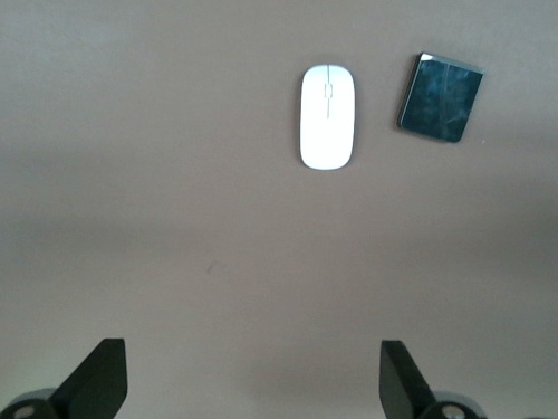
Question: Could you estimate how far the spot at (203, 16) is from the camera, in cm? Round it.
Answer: roughly 46 cm

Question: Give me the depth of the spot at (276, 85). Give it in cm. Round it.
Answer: roughly 47 cm

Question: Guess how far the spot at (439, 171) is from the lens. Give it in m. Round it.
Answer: roughly 0.50 m

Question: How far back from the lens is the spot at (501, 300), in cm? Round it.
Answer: roughly 54 cm

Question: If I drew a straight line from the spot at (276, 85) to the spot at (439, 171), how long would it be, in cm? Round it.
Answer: roughly 21 cm

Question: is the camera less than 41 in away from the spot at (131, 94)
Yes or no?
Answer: yes

